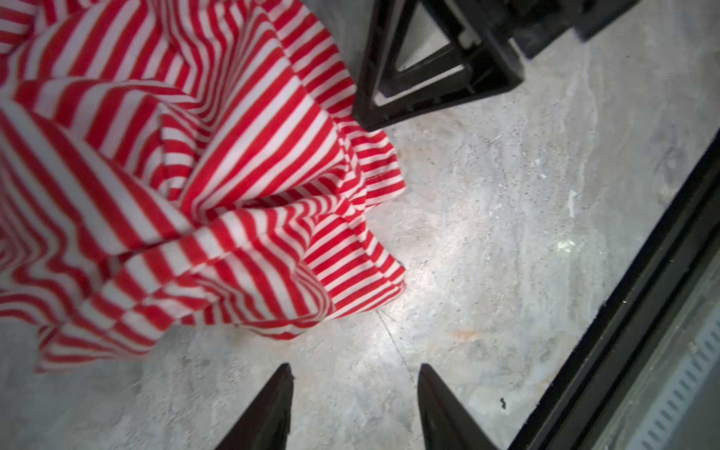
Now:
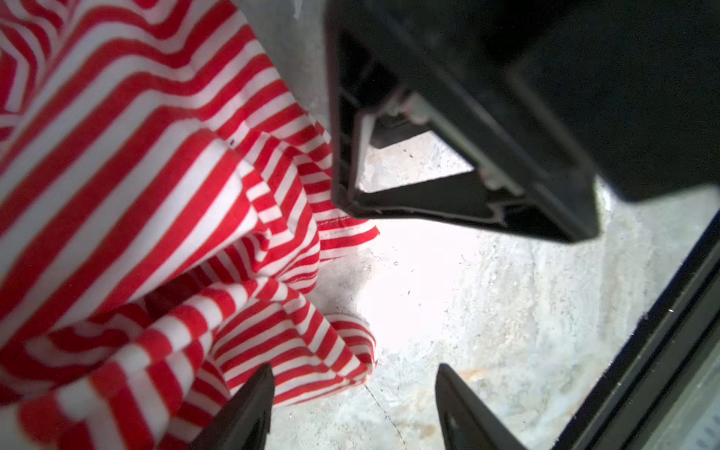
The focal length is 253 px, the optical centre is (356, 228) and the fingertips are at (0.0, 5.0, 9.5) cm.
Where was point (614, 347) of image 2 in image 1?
[581, 327]
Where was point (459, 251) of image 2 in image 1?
[463, 234]
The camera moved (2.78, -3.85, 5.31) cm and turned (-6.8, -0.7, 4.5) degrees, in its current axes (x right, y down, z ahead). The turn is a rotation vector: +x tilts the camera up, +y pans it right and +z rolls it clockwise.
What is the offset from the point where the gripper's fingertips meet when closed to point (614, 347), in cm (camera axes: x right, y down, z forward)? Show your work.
Same point in image 1: (581, 327)
Lens distortion: small
With the camera's turn undone = (581, 327) rotated by (6.8, 0.7, -4.5) degrees = (585, 277)
Parallax in y = 277 - 347 = -70 px
Pixels from centre = 277 - 228 = 49 px
Depth = (focal length * move down - pixels from centre * move ahead) / parallax = (253 * (-3.85) - 49 * 5.31) / (-70) = (-974.05 - 260.19) / (-70) = -1234.24 / (-70) = 17.6 cm
Right of the camera ≈ 18.1 cm
Down from the camera ≈ 7.8 cm
Offset = (right, down, depth) - fingertips = (18.1, 7.8, 17.6) - (0.0, 5.0, 9.5) = (18.1, 2.8, 8.1) cm
Between the fingers? no
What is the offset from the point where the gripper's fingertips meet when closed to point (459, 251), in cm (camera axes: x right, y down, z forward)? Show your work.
Same point in image 1: (463, 234)
Lens distortion: small
With the camera's turn undone = (463, 234) rotated by (6.8, 0.7, -4.5) degrees = (466, 195)
Parallax in y = 195 - 251 = -56 px
Pixels from centre = 195 - 228 = -33 px
Depth = (focal length * move down - pixels from centre * move ahead) / parallax = (253 * (-3.85) - (-33) * 5.31) / (-56) = (-974.05 - (-175.23)) / (-56) = -798.82 / (-56) = 14.3 cm
Right of the camera = (x - centre x) * depth / focal length = (459 - 356) * 14.3 / 253 = 5.8 cm
Down from the camera = (y - centre y) * depth / focal length = (251 - 228) * 14.3 / 253 = 1.3 cm
Offset = (right, down, depth) - fingertips = (5.8, 1.3, 14.3) - (0.0, 5.0, 9.5) = (5.8, -3.7, 4.8) cm
Between the fingers? no
